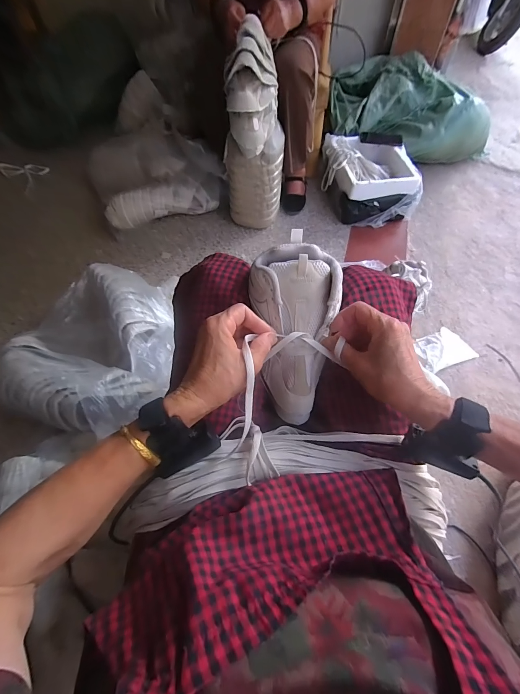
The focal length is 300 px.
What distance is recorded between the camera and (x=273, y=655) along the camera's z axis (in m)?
0.176

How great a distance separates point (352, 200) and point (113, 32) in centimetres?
131.8

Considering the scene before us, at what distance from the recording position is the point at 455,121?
116.6cm

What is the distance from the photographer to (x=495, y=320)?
1001 millimetres

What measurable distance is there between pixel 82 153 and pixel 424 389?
1.726m

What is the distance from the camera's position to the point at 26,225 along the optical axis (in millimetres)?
1201

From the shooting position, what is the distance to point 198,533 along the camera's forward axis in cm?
24.5

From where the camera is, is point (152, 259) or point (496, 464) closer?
point (496, 464)

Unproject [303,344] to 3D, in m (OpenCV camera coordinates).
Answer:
(0.054, -0.003, 0.373)

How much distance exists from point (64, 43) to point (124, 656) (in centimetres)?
211.2

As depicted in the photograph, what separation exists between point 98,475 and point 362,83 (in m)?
1.799

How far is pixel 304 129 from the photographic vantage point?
1.023m

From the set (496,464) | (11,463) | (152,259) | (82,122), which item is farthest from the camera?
(82,122)

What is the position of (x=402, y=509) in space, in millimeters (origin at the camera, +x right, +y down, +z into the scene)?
(126, 143, 267)

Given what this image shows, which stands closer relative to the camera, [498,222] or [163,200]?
[163,200]

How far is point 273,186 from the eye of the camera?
1026 millimetres

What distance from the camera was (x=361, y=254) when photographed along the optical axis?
1.088m

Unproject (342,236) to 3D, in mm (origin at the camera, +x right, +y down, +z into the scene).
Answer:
(314, -420, 1146)

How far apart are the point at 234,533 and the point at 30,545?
15.5cm

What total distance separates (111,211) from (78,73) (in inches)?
35.10

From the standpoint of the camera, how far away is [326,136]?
1.237 meters

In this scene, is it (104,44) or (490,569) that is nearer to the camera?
(490,569)

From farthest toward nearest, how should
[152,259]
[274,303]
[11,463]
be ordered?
1. [152,259]
2. [11,463]
3. [274,303]
